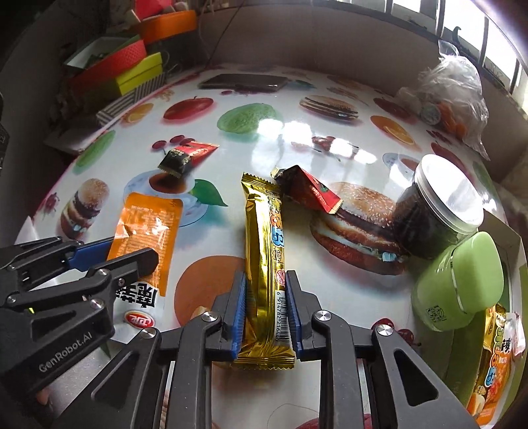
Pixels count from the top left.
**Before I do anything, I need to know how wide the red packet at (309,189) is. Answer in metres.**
0.023

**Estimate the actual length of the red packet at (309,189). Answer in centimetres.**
5.4

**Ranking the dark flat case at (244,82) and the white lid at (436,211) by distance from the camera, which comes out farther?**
dark flat case

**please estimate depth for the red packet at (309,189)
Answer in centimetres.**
14.6

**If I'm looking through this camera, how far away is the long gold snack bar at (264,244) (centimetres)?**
11.5

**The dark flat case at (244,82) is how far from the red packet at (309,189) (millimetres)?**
293

